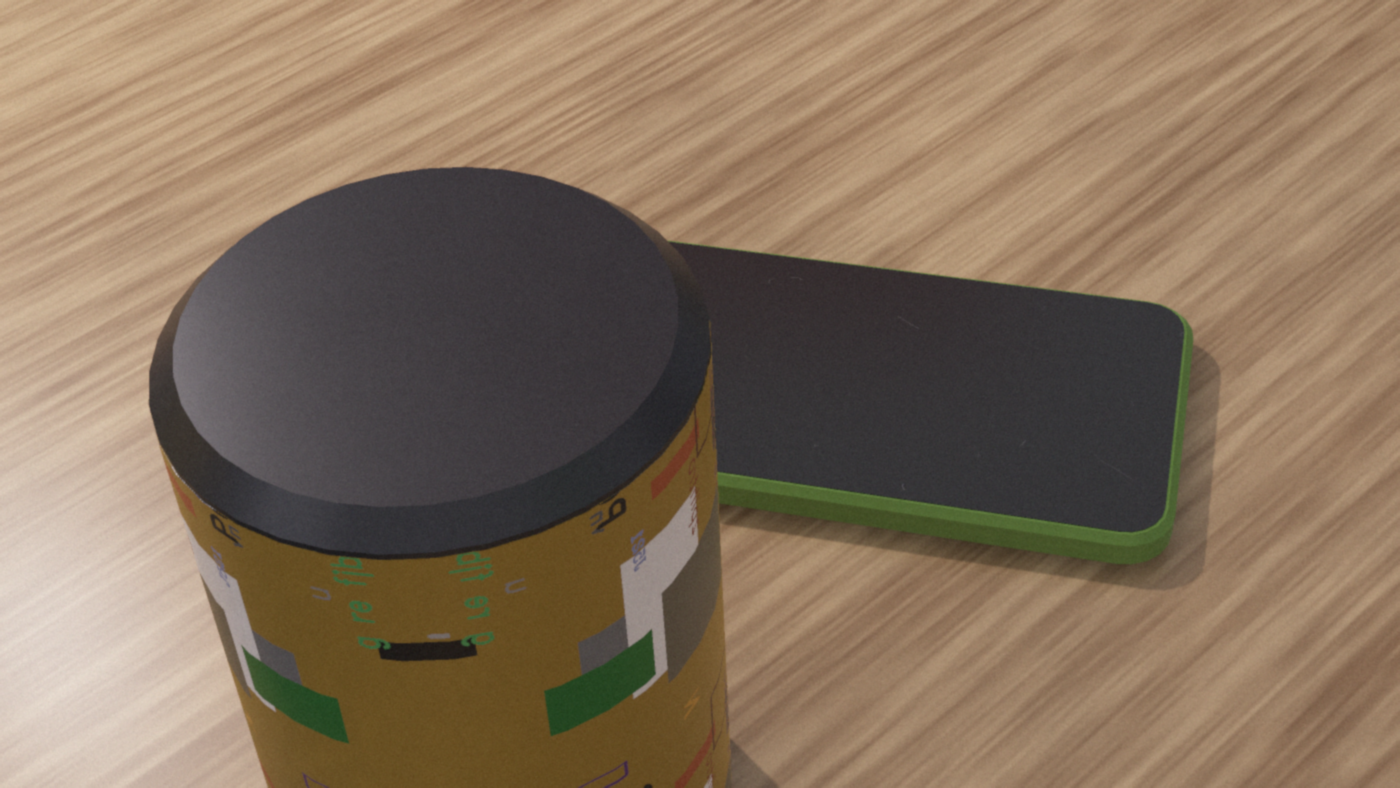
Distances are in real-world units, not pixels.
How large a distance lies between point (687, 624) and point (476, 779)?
1.40 inches

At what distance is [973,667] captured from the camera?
360 mm

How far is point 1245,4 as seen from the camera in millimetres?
506

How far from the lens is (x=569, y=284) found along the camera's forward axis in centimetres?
27.0

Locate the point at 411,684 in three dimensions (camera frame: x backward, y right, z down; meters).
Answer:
(-0.259, -0.037, 0.037)

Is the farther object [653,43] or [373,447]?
[653,43]

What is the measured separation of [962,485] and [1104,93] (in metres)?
0.142

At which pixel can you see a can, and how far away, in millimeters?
[456, 488], 244 millimeters

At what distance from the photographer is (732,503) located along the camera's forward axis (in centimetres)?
38.7

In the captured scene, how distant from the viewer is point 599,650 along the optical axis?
0.869 feet

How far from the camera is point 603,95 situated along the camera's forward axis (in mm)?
488

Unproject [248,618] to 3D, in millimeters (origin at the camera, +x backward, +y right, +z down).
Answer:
(-264, -59, 29)

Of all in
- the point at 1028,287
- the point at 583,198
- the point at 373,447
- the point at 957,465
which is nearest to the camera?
the point at 373,447

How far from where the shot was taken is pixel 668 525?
26.3 centimetres

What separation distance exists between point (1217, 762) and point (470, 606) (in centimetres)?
15.3

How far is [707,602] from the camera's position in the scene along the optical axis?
28.7cm

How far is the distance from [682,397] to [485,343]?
1.05 inches

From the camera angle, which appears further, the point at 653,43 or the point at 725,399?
the point at 653,43
